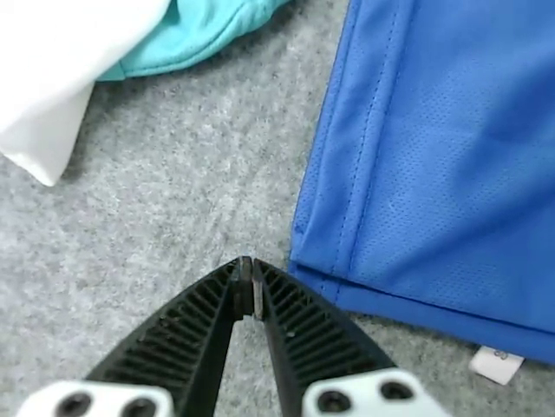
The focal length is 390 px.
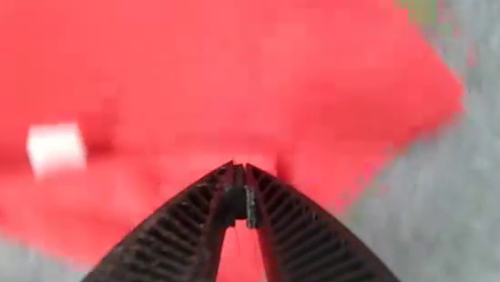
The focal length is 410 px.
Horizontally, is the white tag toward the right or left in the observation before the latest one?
right
